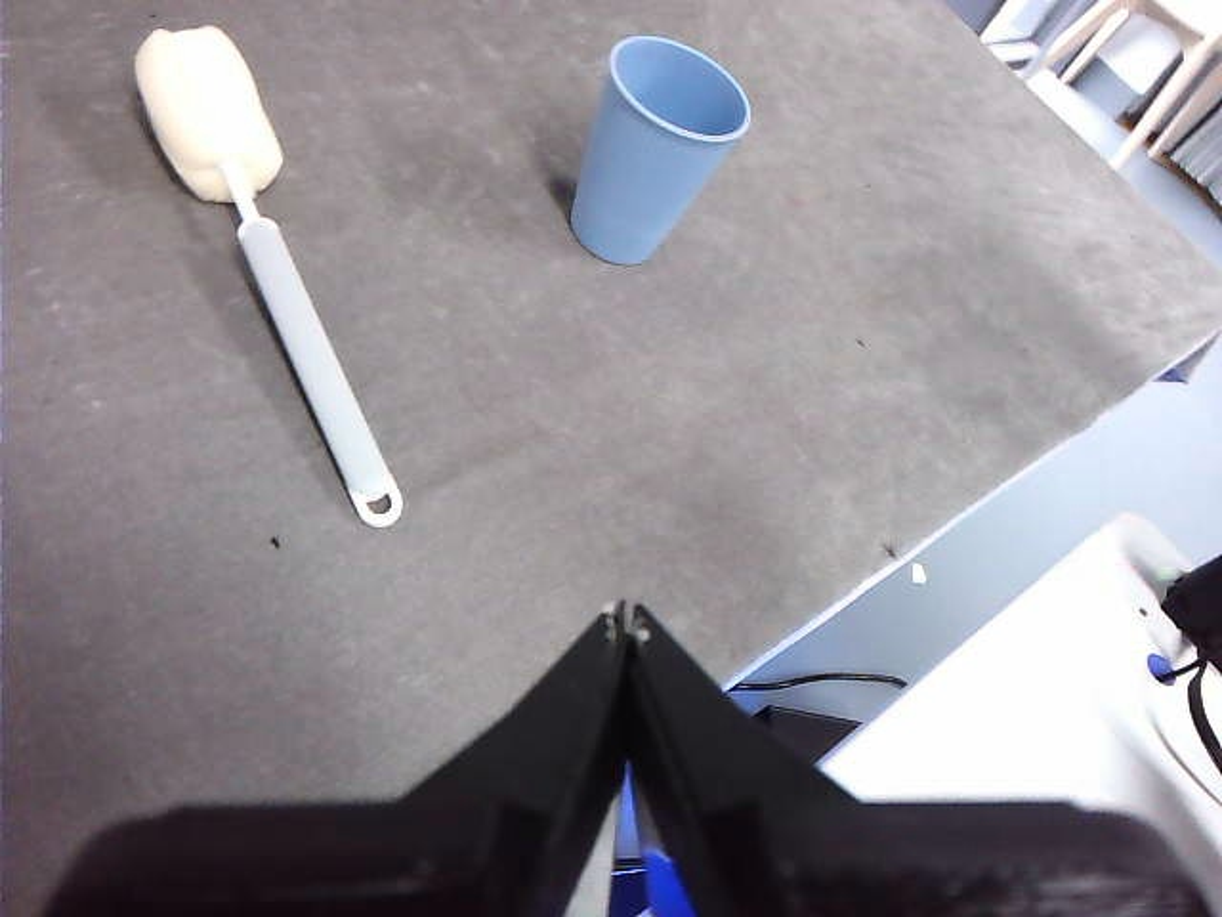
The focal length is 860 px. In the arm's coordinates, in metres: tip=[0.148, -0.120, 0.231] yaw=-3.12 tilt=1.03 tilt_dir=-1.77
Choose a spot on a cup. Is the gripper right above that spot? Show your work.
Cup: pixel (663, 167)
Spot straight below the gripper: (410, 902)
Offset right in the picture ≈ 0.073 m
Offset up in the picture ≈ 0.343 m
Picture right, in the arm's axes = (cos(yaw), sin(yaw)) = (cos(-3.12), sin(-3.12)) = (-1.000, -0.022)
Picture up, in the arm's axes = (-sin(yaw), cos(yaw)) = (0.022, -1.000)
Move = offset right × picture right + offset up × picture up = 0.073 × (-1.000, -0.022) + 0.343 × (0.022, -1.000) = (-0.065, -0.345) m
Target = tip + move = (0.148, -0.120) + (-0.065, -0.345) = (0.083, -0.465) m
Distance to move = √((-0.065)² + (-0.345)²) = 0.351 m
Lined up (within 0.02 m)? 0.351 ≥ 0.02, so no
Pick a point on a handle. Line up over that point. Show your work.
Handle: pixel (371, 486)
Spot straight below the gripper: (410, 902)
Offset right in the picture ≈ -0.042 m
Offset up in the picture ≈ 0.160 m
Picture right, in the arm's axes = (cos(yaw), sin(yaw)) = (cos(-3.12), sin(-3.12)) = (-1.000, -0.022)
Picture up, in the arm's axes = (-sin(yaw), cos(yaw)) = (0.022, -1.000)
Move = offset right × picture right + offset up × picture up = -0.042 × (-1.000, -0.022) + 0.160 × (0.022, -1.000) = (0.046, -0.159) m
Target = tip + move = (0.148, -0.120) + (0.046, -0.159) = (0.194, -0.279) m
Distance to move = √(0.046² + (-0.159)²) = 0.166 m
Lined up to begin with (within 0.02 m)? 0.166 ≥ 0.02, so no
